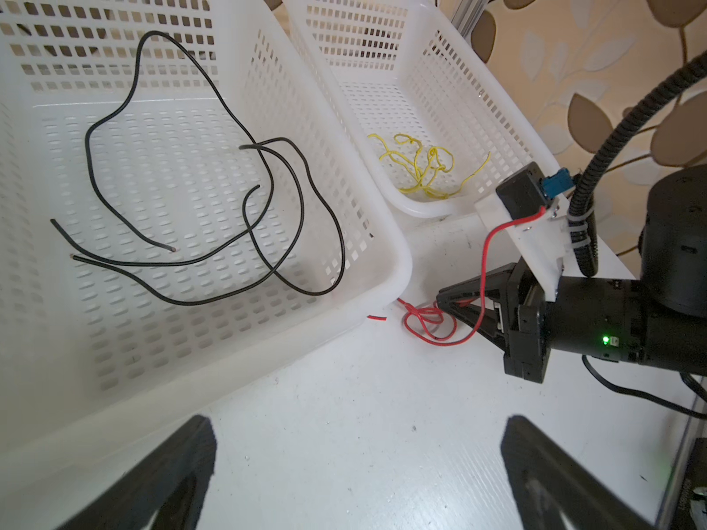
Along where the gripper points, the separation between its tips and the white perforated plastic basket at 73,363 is 9 centimetres.
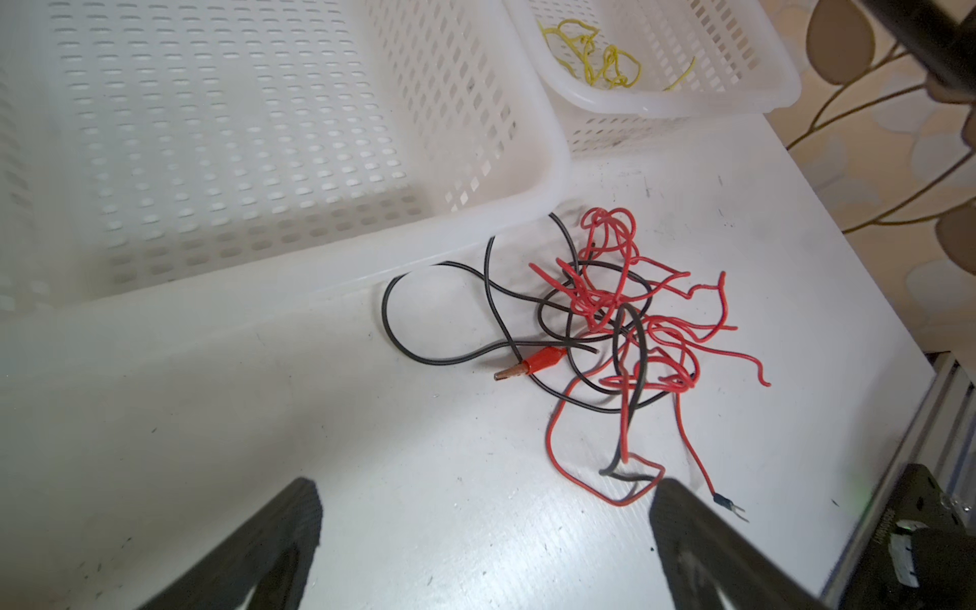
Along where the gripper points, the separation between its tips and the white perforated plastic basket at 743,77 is 29 centimetres.
